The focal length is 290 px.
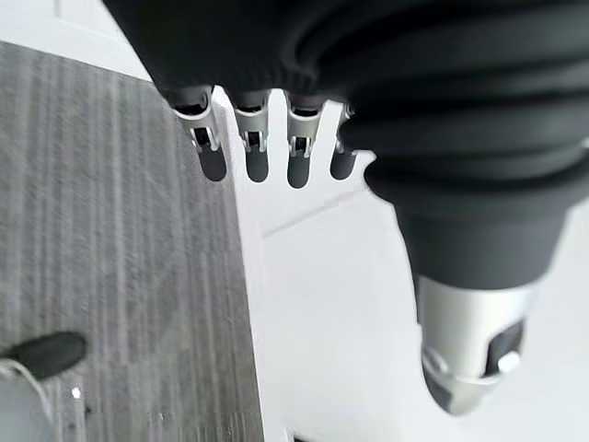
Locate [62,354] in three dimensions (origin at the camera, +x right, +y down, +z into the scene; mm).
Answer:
(-402, 196, 479)

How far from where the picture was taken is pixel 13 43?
1.843ft

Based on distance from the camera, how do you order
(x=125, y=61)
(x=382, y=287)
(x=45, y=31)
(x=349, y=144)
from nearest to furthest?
1. (x=349, y=144)
2. (x=382, y=287)
3. (x=45, y=31)
4. (x=125, y=61)

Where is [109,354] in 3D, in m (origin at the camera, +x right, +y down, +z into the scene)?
(-0.353, 0.215, 0.527)

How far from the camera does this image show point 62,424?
0.464m

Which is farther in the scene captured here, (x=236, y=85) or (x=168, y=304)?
(x=168, y=304)

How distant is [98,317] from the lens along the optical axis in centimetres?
53.2

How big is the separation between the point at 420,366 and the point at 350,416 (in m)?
0.167

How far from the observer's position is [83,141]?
1.950ft

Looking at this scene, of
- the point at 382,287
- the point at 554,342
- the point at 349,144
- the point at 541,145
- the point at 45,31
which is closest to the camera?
the point at 541,145

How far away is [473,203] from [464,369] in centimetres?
4.0

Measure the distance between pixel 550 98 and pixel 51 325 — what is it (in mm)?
671

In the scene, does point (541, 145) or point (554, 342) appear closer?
point (541, 145)

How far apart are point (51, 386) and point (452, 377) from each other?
25.13 inches

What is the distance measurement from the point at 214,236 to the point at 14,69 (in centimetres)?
50.8

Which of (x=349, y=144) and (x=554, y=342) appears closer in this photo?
(x=349, y=144)

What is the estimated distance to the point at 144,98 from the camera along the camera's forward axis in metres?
0.695

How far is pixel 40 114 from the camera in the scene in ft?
1.846

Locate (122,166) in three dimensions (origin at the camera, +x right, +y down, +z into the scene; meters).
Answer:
(-0.391, -0.156, 0.627)

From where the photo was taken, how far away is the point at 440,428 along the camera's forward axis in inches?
13.15

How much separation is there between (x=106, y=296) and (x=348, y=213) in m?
0.483

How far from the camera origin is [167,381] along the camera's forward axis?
0.569 meters

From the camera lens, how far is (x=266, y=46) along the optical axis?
63mm
